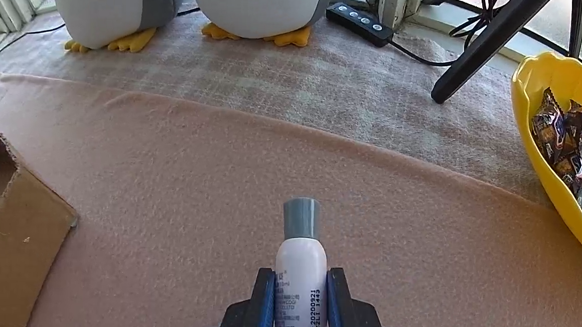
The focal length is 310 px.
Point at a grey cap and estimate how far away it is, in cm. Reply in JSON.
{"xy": [302, 212], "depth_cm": 12.5}
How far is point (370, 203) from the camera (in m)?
0.179
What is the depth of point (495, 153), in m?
0.196
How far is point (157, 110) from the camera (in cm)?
21.8
